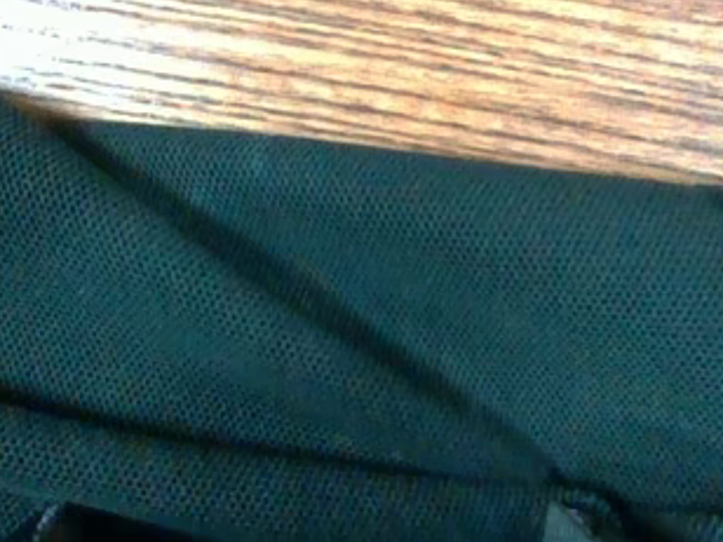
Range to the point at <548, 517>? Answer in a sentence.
The distance between the lens and the point at <548, 517> is 9.9 cm.

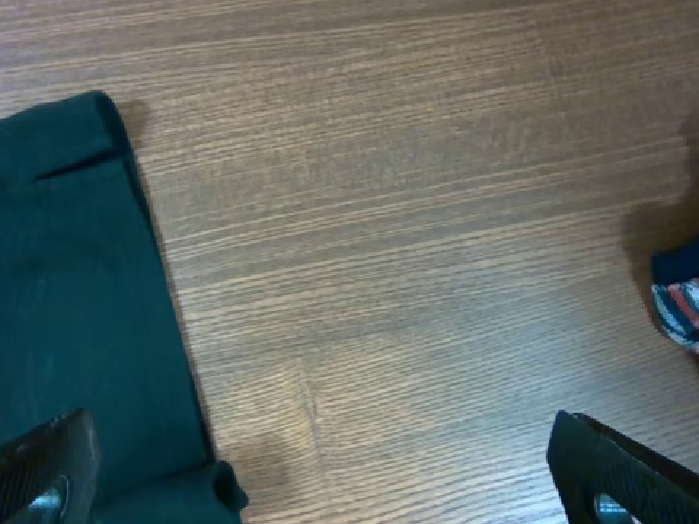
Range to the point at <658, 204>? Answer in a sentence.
The distance between the lens and the point at <658, 204> is 25.4 cm.

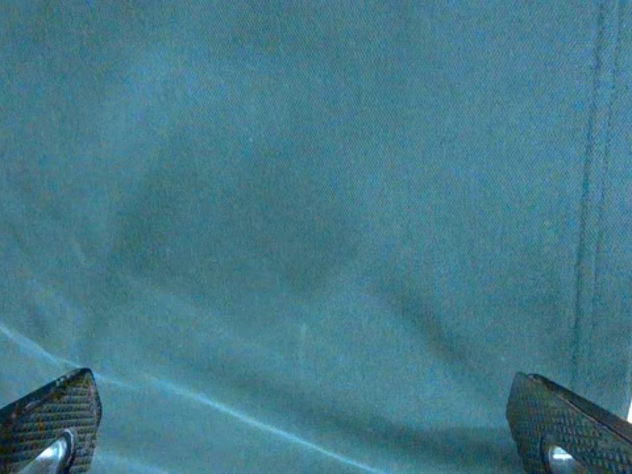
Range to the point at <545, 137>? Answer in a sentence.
The distance between the lens and the point at <545, 137> is 14.6 cm.

